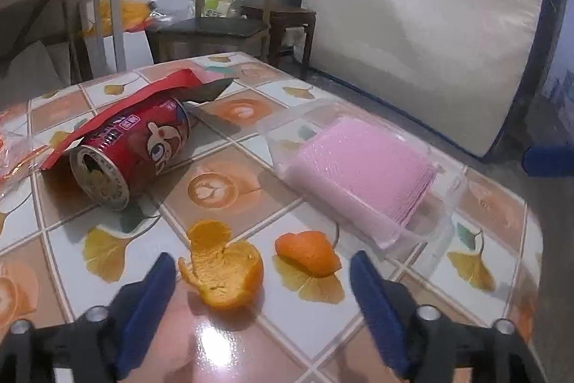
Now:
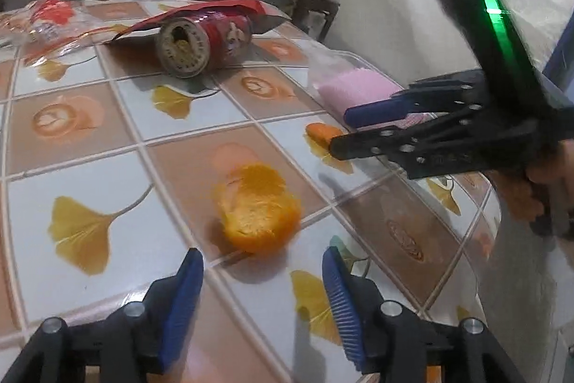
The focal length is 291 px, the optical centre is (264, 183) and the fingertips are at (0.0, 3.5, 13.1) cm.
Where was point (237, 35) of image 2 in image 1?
[163, 136]
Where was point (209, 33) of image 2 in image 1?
[118, 158]
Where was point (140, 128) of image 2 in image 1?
[72, 306]
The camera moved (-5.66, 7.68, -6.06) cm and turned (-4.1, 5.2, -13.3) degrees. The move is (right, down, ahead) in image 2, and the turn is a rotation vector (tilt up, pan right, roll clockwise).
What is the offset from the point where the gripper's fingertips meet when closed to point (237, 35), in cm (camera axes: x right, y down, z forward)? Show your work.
Match in image 1: (163, 136)
Lens distortion: noticeable, but triangulation still works here
Corrected for the turn = (163, 136) rotated by (4.1, -5.2, 13.3) degrees = (147, 86)
Shift in x = 147 - 237 = -90 px
Pixels from centre = 147 - 264 = -117 px
Depth = (focal length * move right - pixels from centre * move ahead) / shift = (291 * (-5.66) - (-117) * (-6.06)) / (-90) = (-1647.06 - 709.02) / (-90) = -2356.08 / (-90) = 26.2 cm
Right of the camera: about -2.6 cm
Down from the camera: about -14.7 cm
From the fingertips = (right, down, depth) - fingertips = (-2.6, -14.7, 26.2) - (0.0, 3.5, 13.1) = (-2.6, -18.2, 13.1) cm
Is that point where the fingertips would close? no
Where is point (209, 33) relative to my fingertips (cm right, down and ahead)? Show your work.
Match in image 1: (118, 158)
Lens distortion: noticeable, but triangulation still works here
Corrected for the turn = (118, 158) rotated by (4.1, -5.2, 13.3) degrees = (94, 97)
Shift in x = 94 - 209 = -115 px
Pixels from centre = 94 - 264 = -170 px
Depth = (focal length * move right - pixels from centre * move ahead) / shift = (291 * (-5.66) - (-170) * (-6.06)) / (-115) = (-1647.06 - 1030.2) / (-115) = -2677.26 / (-115) = 23.3 cm
Right of the camera: about -4.9 cm
Down from the camera: about -13.4 cm
From the fingertips = (right, down, depth) - fingertips = (-4.9, -13.4, 23.3) - (0.0, 3.5, 13.1) = (-4.9, -16.9, 10.2) cm
Is that point where the fingertips would close? no
